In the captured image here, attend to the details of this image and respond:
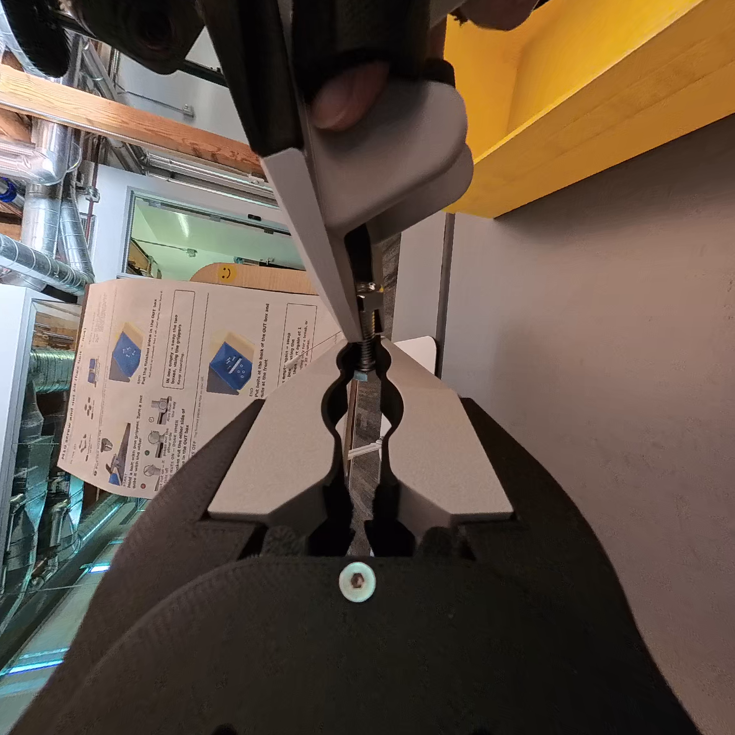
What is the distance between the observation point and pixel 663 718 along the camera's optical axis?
0.132 ft

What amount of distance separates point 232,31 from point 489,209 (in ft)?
1.05

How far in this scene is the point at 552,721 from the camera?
38mm

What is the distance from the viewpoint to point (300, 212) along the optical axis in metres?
0.10

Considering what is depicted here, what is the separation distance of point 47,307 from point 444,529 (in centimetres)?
325.7

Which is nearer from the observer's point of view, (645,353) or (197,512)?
(197,512)

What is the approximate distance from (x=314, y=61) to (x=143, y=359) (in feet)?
1.42

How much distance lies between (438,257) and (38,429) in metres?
3.87

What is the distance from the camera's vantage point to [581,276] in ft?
0.85

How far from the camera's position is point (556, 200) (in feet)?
0.95

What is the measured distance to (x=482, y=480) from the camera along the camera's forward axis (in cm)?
7.1

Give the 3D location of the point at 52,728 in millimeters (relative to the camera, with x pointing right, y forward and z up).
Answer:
(-40, 39, -45)

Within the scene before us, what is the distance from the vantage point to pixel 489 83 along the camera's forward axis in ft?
1.13

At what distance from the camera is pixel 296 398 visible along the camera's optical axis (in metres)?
0.10

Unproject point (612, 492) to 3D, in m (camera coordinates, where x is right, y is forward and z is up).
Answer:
(0.175, 0.220, -0.089)

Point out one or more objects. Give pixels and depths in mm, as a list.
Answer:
- nut [368,303]: 120 mm
- silver bolt [365,356]: 134 mm
- printed instruction sheet [179,378]: 396 mm

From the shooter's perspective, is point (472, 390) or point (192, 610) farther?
point (472, 390)

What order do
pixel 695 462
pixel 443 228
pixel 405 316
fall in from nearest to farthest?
pixel 695 462
pixel 443 228
pixel 405 316
